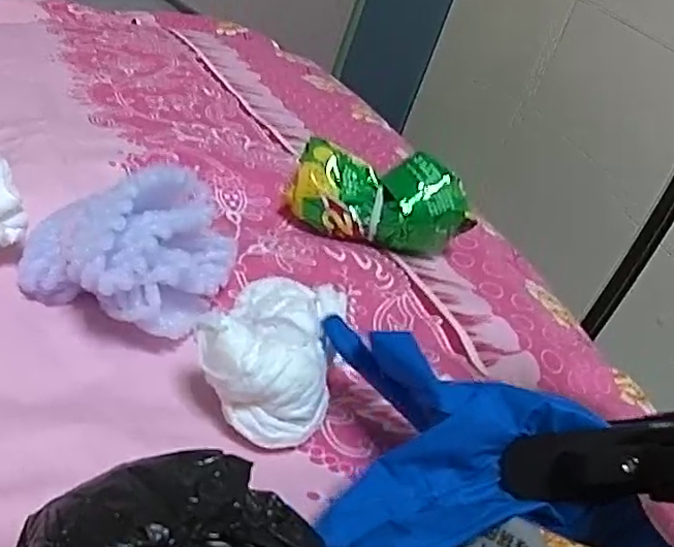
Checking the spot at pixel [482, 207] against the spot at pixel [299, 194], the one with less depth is the spot at pixel [299, 194].
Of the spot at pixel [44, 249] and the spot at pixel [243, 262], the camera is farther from the spot at pixel [243, 262].
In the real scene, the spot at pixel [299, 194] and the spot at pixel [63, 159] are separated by 128 millimetres, point to point.
